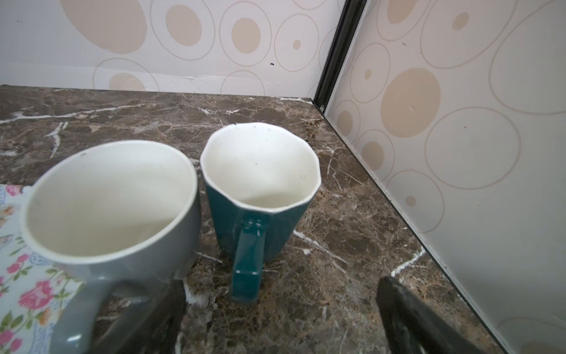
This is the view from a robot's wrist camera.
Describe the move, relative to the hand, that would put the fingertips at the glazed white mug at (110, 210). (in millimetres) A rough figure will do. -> Left: 117 mm; up: 6 mm; forward: 51 mm
